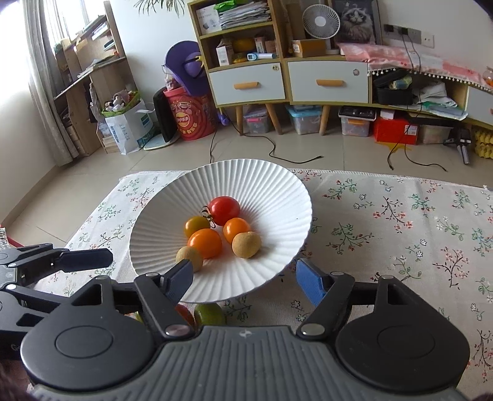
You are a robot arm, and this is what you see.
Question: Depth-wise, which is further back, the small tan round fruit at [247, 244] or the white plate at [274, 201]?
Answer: I think the white plate.

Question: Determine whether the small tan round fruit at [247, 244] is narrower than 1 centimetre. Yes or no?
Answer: No

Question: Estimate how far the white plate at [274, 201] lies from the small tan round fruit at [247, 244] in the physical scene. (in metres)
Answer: They're about 0.075 metres apart.

